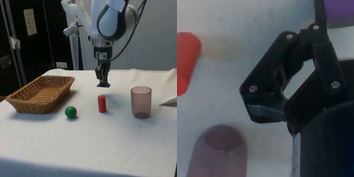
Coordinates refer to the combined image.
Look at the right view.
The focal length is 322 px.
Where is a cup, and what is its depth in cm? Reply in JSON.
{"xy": [216, 154], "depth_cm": 38.2}
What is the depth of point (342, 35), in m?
0.34
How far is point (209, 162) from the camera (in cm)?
36.8
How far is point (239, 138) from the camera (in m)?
0.41
